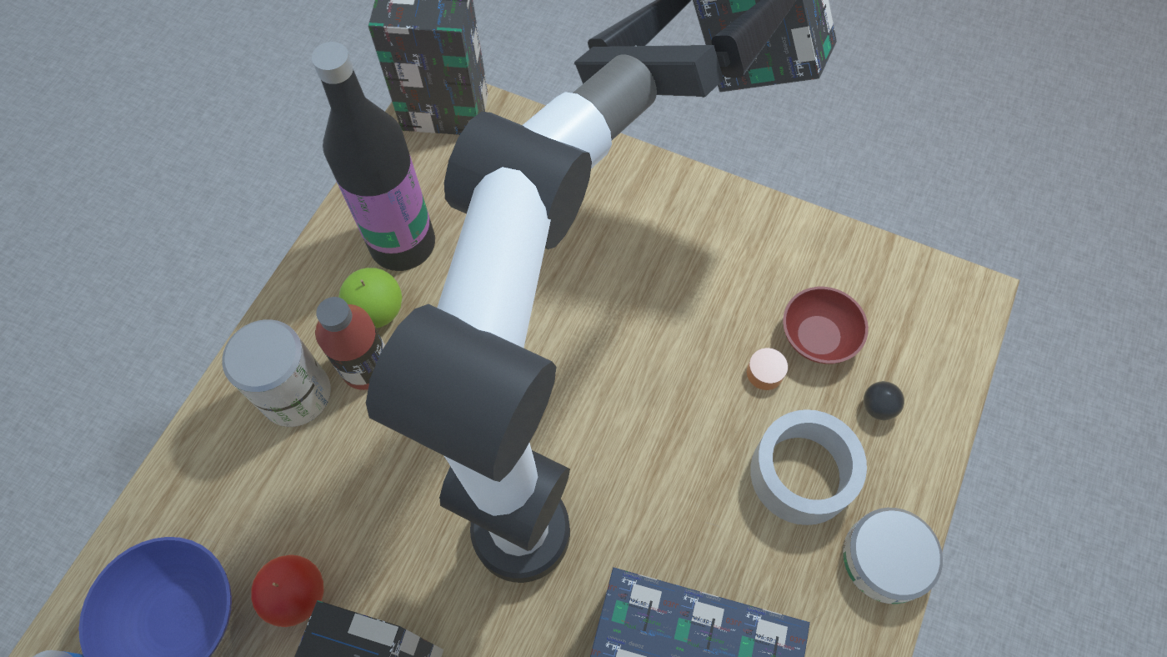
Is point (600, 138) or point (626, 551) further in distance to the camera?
point (626, 551)

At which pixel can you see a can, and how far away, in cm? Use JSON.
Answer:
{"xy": [277, 373], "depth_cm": 80.5}

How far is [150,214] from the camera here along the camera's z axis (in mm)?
2068

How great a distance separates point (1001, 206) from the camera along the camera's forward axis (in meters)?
2.06

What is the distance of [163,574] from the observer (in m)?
0.83

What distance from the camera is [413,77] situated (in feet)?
3.17

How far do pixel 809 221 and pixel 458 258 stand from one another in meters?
0.58

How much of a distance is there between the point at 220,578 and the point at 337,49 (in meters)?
0.49

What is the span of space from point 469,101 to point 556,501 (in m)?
0.51

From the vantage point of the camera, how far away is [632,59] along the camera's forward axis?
64.3 cm

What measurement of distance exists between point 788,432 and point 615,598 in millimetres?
253

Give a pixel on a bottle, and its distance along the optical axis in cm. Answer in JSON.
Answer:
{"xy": [373, 167], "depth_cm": 80.3}

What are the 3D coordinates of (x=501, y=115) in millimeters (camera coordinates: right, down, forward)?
(-100, -261, 1064)

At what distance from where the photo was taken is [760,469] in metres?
0.83

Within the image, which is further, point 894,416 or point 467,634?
point 894,416

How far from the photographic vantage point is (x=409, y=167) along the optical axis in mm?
852

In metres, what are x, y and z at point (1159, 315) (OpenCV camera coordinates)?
(1.281, -0.029, 1.935)

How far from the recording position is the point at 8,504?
5.836 ft
